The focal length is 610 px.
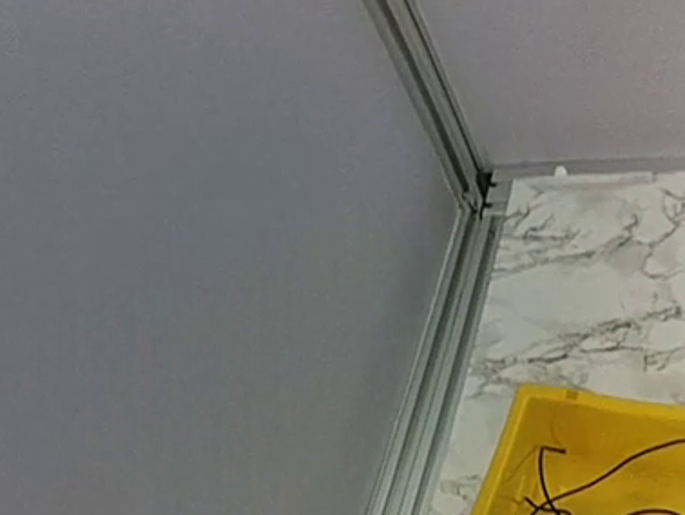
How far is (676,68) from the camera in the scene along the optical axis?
0.455 metres

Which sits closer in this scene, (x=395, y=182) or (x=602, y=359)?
(x=602, y=359)

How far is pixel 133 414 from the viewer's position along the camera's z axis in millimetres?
293

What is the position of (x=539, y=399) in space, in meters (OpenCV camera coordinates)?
(0.115, 0.082, 0.339)

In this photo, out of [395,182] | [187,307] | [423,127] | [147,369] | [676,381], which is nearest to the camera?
[147,369]

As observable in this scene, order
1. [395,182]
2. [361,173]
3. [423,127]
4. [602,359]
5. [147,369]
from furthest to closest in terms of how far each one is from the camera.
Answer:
1. [423,127]
2. [395,182]
3. [361,173]
4. [602,359]
5. [147,369]

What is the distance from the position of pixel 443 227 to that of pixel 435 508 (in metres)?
0.297

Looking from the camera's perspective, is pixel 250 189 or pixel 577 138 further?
pixel 577 138

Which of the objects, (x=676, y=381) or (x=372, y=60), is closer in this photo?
(x=676, y=381)

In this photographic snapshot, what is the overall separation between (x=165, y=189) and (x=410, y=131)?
0.987 ft

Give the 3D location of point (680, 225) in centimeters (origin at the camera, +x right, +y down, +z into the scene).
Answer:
(28.3, -3.3, 46.1)

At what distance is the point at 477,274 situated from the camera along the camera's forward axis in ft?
1.794

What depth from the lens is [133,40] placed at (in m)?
0.301

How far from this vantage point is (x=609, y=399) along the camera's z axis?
1.041 feet

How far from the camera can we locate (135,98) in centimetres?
30.3

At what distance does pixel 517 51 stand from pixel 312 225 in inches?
9.91

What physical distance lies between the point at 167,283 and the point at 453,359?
26.9 centimetres

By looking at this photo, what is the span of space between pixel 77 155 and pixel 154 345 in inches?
4.16

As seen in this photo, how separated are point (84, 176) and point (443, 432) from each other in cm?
32.3

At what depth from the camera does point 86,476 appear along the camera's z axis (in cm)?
26.5

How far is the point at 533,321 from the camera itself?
0.469 m

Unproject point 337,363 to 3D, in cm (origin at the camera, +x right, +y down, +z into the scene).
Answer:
(-0.4, 7.9, 45.1)

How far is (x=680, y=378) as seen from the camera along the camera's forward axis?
37.8 cm
